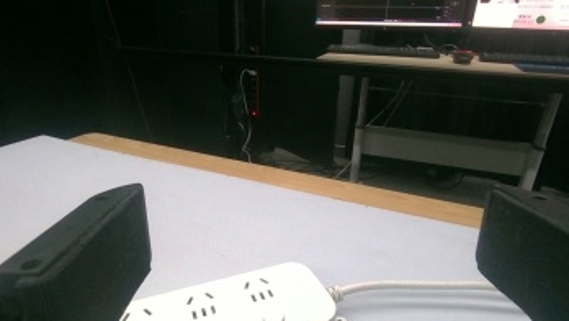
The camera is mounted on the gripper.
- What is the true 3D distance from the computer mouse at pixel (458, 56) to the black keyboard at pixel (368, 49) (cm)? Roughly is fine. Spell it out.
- thirty-five centimetres
